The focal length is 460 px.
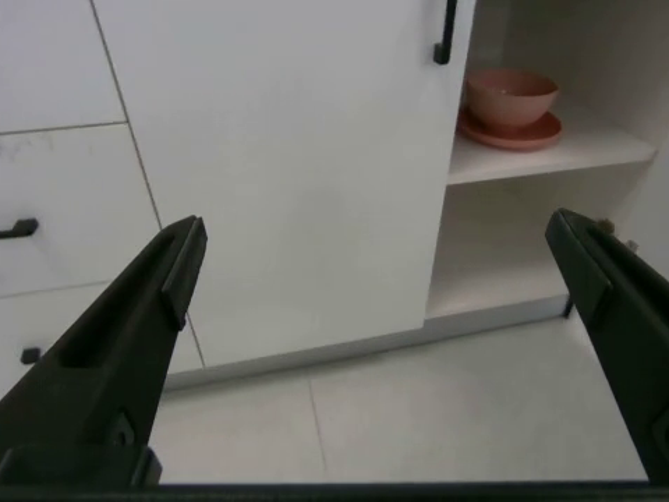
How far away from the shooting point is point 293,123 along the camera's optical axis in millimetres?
526

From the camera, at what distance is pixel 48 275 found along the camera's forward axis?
0.59 meters

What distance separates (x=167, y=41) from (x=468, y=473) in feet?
2.36

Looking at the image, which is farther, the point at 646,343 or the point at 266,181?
the point at 266,181

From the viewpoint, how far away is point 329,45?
1.584 ft

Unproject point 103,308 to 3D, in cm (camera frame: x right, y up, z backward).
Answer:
(-4.6, -1.2, -9.3)

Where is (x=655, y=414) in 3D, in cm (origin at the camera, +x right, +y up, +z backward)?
(6.1, -3.1, -8.4)

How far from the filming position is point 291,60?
48.5 cm

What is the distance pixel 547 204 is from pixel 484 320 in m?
0.28

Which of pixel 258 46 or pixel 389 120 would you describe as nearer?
pixel 258 46

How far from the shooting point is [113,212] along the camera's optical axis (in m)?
0.55

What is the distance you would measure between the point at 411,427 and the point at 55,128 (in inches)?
26.16

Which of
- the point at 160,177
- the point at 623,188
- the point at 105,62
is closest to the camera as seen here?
the point at 105,62

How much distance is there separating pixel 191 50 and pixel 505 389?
0.74 m

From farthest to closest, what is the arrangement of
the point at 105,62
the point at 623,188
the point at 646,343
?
1. the point at 623,188
2. the point at 105,62
3. the point at 646,343

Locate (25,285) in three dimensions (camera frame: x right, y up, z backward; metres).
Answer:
(-0.395, -0.044, -0.592)

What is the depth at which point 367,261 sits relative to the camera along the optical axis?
67.0 cm

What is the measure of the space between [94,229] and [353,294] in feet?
1.20

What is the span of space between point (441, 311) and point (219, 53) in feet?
1.86

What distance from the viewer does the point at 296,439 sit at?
2.471 feet

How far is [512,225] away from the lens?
3.214 feet

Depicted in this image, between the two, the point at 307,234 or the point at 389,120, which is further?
the point at 307,234

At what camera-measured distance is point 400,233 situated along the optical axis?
25.69 inches
